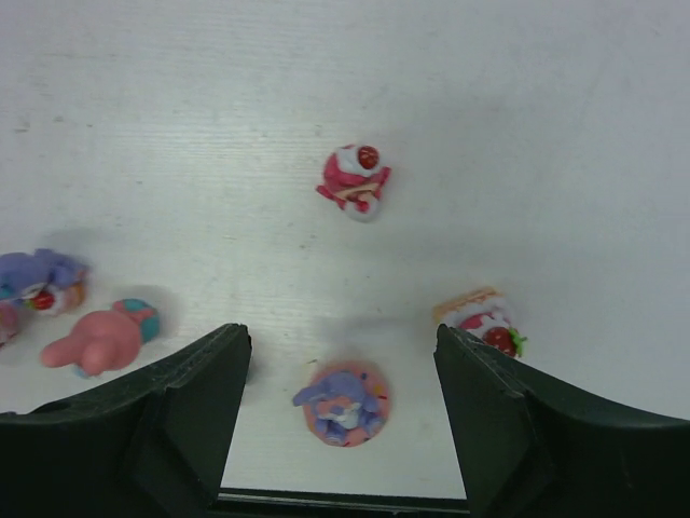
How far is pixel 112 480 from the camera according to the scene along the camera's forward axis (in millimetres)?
64

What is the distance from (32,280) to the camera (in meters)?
0.26

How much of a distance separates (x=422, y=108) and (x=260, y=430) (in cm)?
26.4

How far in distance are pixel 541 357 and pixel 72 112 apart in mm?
381

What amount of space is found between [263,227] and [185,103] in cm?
10.1

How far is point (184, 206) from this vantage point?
30.2cm

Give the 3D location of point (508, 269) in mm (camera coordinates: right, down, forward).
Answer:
(120, 8, 306)

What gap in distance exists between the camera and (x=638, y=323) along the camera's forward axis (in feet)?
1.02

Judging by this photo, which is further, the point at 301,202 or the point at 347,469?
the point at 347,469

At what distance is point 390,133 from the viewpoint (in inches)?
11.62

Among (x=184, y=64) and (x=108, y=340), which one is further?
(x=184, y=64)

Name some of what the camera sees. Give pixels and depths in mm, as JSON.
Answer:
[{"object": "strawberry cake toy", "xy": [482, 318], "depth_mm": 266}, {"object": "purple bunny disc", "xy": [343, 403], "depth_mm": 270}, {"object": "pink bunny", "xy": [99, 340], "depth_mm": 258}, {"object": "cherry-topped toy", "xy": [356, 179], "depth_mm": 244}]

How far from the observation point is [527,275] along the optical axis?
1.005 ft

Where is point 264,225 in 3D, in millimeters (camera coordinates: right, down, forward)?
(-56, -23, 303)

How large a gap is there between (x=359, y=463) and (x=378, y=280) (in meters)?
0.14

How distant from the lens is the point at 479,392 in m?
0.10

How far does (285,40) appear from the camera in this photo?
28.8cm

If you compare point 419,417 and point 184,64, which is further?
point 419,417
